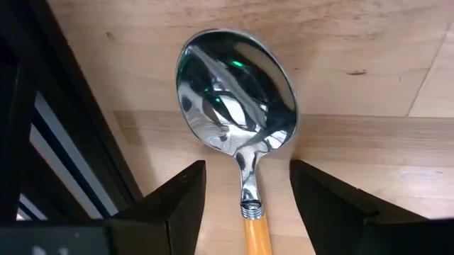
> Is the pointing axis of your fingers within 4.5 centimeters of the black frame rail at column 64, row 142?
no
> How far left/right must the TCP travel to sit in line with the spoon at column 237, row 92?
left by 0.7 centimeters
